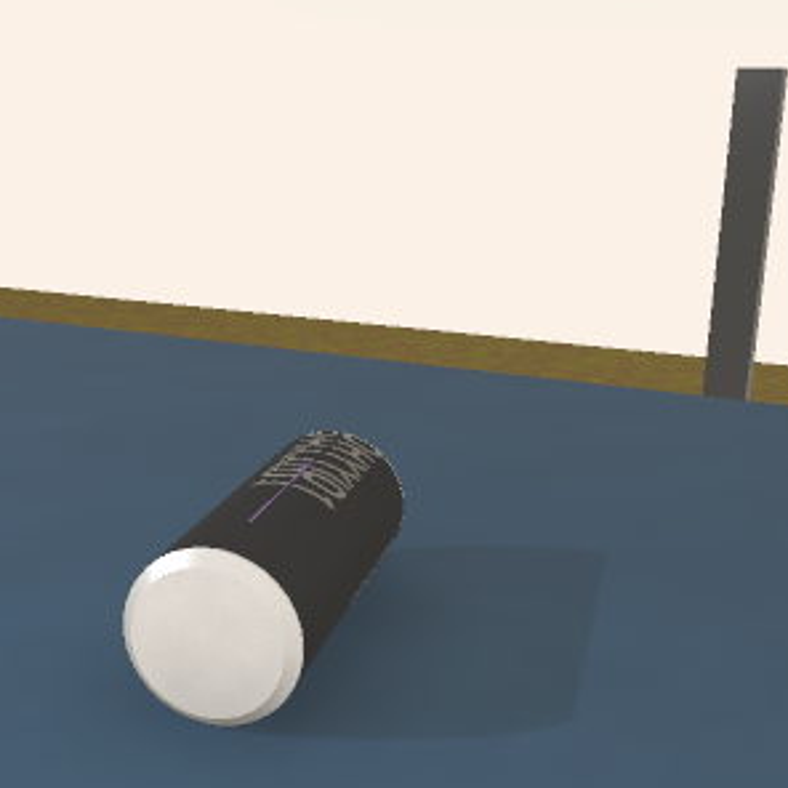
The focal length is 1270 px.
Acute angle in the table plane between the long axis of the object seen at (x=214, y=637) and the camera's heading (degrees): 12
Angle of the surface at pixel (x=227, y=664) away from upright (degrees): 0
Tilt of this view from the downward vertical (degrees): 76
